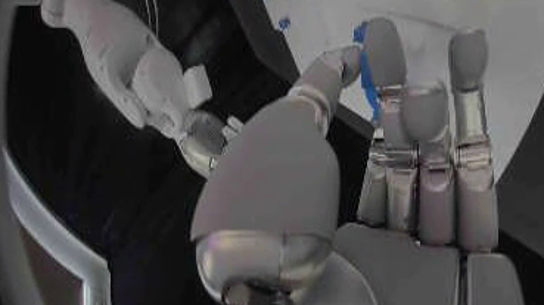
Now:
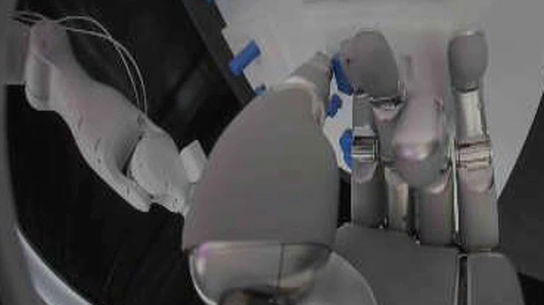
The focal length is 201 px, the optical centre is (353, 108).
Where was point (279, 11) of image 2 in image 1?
out of view
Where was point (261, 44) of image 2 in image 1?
out of view
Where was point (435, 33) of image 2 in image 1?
out of view
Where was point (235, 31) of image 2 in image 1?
out of view
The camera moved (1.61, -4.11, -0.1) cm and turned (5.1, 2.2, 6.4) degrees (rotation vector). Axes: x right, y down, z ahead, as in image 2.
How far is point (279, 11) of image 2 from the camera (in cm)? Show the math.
Same point in image 1: out of view, so can't triangulate
Depth ≈ 16.9 cm
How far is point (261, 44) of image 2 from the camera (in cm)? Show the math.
Same point in image 1: out of view, so can't triangulate
Depth ≈ 20.5 cm
